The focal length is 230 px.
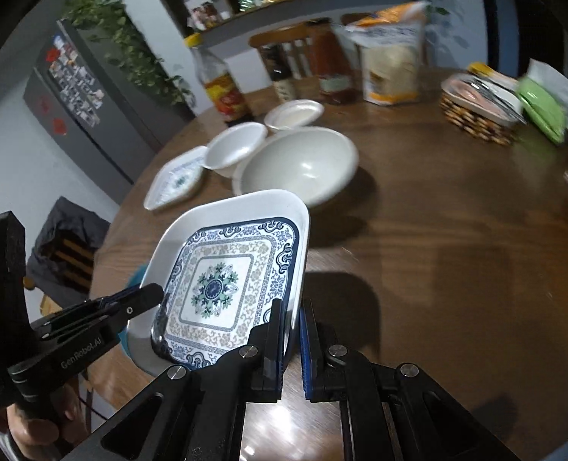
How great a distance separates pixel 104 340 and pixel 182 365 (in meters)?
0.063

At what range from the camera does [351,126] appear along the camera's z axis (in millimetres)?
359

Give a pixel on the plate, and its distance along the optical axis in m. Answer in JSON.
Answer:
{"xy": [223, 285], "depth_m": 0.160}

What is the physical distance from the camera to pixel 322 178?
0.953ft

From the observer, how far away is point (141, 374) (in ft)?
0.738

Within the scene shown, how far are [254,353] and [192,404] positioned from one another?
3.0cm

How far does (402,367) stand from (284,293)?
0.277ft

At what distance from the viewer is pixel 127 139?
1.062 meters

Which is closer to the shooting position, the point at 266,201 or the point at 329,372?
the point at 329,372

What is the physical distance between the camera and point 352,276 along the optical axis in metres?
0.218

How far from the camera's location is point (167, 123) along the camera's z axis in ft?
3.980

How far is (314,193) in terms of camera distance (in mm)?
287

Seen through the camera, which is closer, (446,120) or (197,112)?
(446,120)

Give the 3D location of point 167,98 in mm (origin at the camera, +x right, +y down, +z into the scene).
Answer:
(-713, -816, 1137)

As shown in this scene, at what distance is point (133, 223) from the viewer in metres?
0.438

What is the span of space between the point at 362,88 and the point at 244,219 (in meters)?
0.442

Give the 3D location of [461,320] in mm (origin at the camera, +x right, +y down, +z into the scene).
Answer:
(159, 78, 153)

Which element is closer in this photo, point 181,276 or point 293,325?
point 293,325
